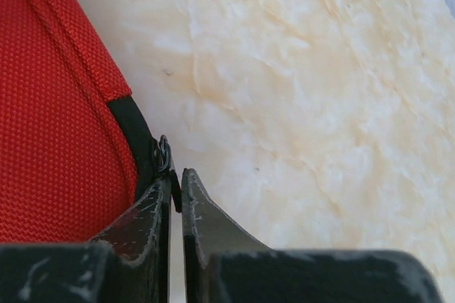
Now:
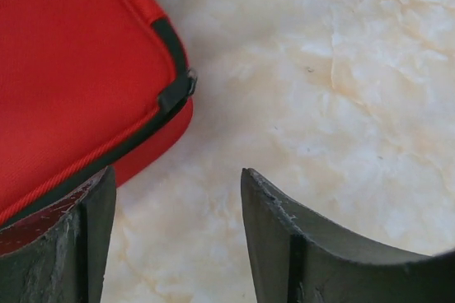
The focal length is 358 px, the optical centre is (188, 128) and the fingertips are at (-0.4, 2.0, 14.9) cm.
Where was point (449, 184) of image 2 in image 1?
[323, 184]
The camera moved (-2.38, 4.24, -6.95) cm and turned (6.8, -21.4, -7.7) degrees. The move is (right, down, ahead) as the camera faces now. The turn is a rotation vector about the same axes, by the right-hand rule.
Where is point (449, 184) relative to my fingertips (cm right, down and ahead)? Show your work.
In image 1: (323, 184)
Lens distortion: small
With the camera's turn undone = (323, 184) rotated by (-6.8, 21.4, 7.7) degrees = (504, 284)
Shift in y = 284 − 184 = 100 px
Pixels from centre = 284 − 128 = 156 px
Depth = (focal length × move down − pixels from centre × move ahead) / shift = (358 × 4.24 − 156 × (-6.95)) / 100 = (1517.92 − (-1084.2)) / 100 = 2602.12 / 100 = 26.0 cm
Right of the camera ≈ 19.3 cm
Down from the camera ≈ 4.2 cm
Offset = (right, down, depth) − fingertips = (19.3, 4.2, 26.0) − (-0.4, 2.0, 14.9) = (19.7, 2.2, 11.1) cm
Between the fingers? no
